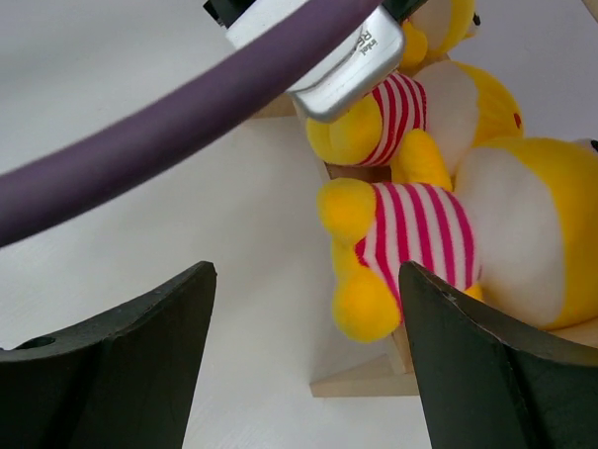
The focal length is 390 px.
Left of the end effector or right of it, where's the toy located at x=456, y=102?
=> Right, as far as I can tell.
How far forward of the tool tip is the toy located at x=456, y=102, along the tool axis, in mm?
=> 161 mm forward.
